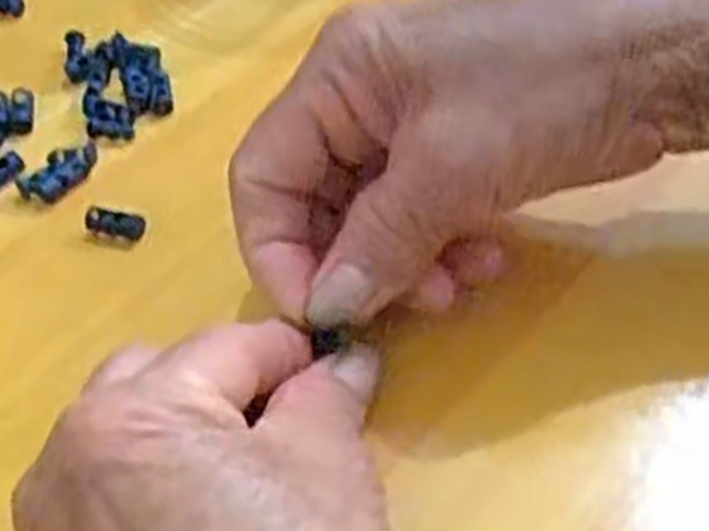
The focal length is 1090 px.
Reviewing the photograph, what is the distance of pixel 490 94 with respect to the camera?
256mm

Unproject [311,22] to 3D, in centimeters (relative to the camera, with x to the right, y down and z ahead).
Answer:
(-1.6, -9.1, 41.2)

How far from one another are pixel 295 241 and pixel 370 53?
5.4 centimetres

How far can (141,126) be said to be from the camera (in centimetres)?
38.6

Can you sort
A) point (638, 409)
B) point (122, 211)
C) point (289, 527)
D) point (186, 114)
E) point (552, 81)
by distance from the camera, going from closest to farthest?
1. point (289, 527)
2. point (552, 81)
3. point (638, 409)
4. point (122, 211)
5. point (186, 114)

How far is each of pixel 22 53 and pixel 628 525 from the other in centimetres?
29.2

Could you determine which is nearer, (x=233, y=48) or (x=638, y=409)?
(x=638, y=409)

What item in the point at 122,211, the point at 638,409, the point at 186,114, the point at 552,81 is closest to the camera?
the point at 552,81

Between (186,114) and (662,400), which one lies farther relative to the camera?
(186,114)

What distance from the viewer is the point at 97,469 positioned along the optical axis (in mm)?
216

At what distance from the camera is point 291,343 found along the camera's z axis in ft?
0.92

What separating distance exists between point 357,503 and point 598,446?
80 mm

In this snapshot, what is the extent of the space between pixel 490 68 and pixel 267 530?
11.9 centimetres

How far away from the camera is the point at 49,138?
1.266ft

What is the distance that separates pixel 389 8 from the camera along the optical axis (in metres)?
0.27

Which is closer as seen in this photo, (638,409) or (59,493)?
(59,493)

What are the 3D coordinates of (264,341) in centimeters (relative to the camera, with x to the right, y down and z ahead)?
(-2.2, 1.9, 26.9)

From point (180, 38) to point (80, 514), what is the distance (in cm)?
24.7

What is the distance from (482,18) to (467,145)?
33 millimetres

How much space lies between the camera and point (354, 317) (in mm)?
281

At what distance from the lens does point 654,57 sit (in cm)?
25.6

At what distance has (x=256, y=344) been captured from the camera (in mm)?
265

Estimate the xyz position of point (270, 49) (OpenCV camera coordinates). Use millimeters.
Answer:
(-31, -80, 406)
